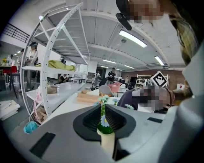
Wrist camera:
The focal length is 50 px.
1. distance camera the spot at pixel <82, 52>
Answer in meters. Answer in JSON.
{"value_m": 1.71}
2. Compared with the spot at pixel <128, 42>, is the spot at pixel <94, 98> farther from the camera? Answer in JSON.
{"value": false}
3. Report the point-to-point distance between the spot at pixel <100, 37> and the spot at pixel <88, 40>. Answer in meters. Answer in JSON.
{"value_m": 0.79}
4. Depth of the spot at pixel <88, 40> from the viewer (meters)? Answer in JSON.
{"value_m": 2.17}
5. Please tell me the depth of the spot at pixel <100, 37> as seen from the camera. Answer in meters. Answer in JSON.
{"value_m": 1.86}
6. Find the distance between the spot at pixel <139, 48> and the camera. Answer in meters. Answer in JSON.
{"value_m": 1.95}
